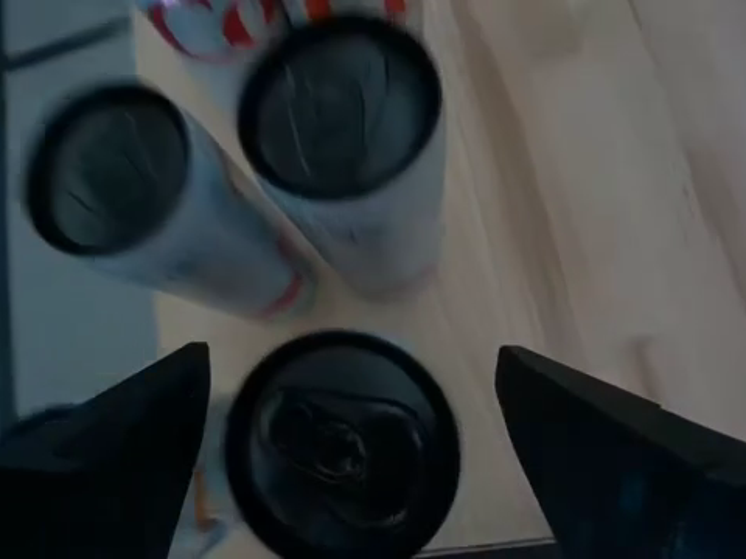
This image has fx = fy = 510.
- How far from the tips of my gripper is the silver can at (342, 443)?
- About 0.7 in
